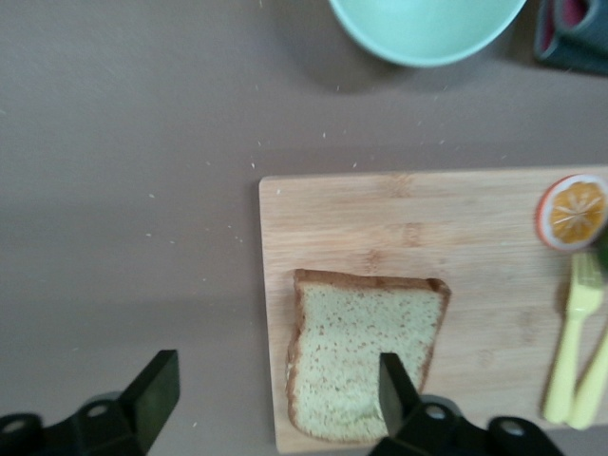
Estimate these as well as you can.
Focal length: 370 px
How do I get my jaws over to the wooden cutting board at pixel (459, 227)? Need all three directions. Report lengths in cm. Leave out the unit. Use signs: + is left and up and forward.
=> [-12.6, 4.8, 11.4]
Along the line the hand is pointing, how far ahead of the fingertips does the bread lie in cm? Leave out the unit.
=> 10.3
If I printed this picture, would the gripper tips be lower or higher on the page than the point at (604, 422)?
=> higher
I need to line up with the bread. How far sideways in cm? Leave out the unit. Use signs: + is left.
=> -4.6
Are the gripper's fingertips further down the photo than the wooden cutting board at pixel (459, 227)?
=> yes
